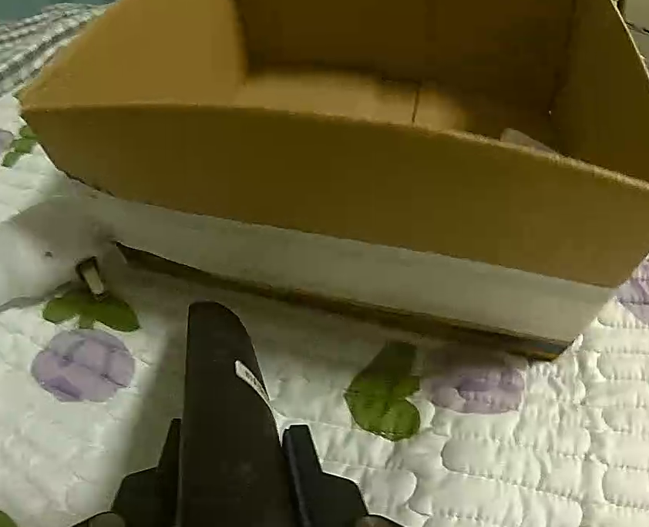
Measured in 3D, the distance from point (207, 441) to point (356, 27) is 27 cm.
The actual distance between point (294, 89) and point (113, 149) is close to 17 cm.
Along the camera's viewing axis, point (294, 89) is 29 cm out.
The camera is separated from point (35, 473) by 15 cm.
